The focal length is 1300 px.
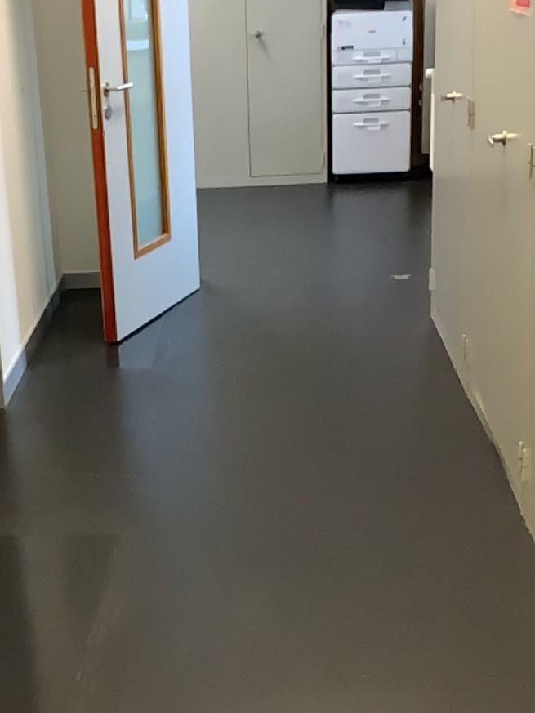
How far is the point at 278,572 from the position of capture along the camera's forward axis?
3298 mm

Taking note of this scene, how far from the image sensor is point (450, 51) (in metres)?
4.52

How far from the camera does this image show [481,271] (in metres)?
4.21

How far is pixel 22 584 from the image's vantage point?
324 cm

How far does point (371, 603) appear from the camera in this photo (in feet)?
10.3

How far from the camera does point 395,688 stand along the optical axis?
278cm

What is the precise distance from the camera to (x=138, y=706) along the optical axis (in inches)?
107
